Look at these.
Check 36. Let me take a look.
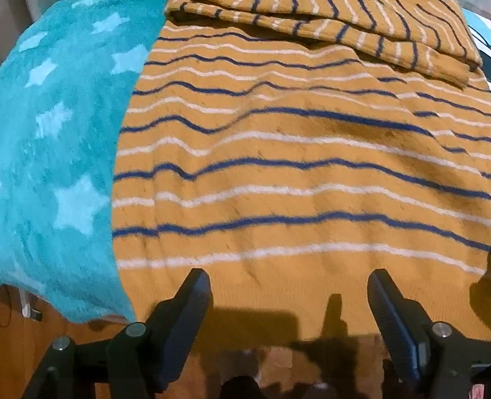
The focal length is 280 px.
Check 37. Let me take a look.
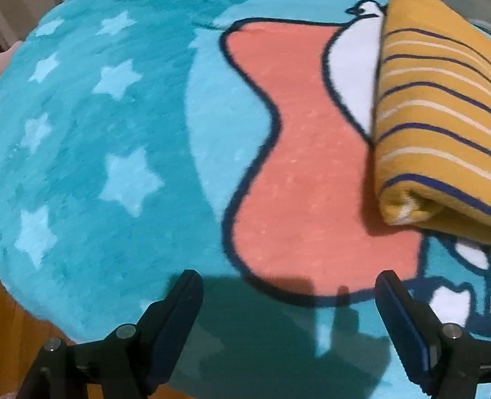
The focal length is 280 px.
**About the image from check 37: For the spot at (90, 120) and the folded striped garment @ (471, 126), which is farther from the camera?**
spot at (90, 120)

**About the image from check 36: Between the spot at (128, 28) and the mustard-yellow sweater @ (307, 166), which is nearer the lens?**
mustard-yellow sweater @ (307, 166)

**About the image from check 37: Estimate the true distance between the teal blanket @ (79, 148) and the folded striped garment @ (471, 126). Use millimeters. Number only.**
306

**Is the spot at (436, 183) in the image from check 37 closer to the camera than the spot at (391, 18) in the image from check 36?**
Yes.

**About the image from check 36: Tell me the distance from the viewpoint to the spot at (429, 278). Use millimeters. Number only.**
154

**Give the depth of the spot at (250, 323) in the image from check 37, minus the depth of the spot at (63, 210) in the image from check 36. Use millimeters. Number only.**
-40

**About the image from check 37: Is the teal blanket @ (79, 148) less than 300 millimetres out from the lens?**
Yes.

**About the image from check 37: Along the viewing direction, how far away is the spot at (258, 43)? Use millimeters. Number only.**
241

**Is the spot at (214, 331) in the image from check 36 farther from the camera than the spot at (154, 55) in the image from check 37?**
No.

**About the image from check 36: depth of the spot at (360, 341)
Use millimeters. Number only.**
148

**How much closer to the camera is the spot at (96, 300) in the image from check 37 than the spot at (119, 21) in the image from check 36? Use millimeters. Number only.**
127

